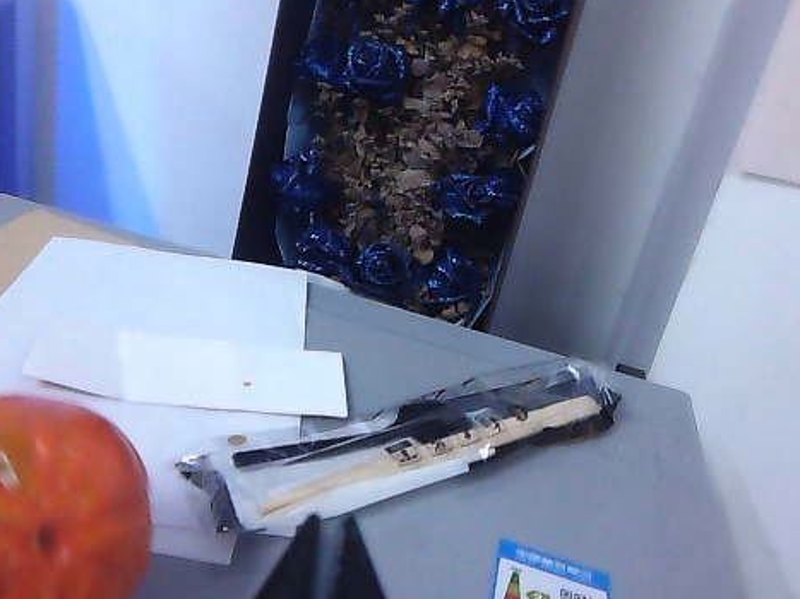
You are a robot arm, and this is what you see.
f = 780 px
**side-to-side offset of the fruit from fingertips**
0.091 metres to the left.

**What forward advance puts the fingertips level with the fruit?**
0.063 metres from the fingertips.

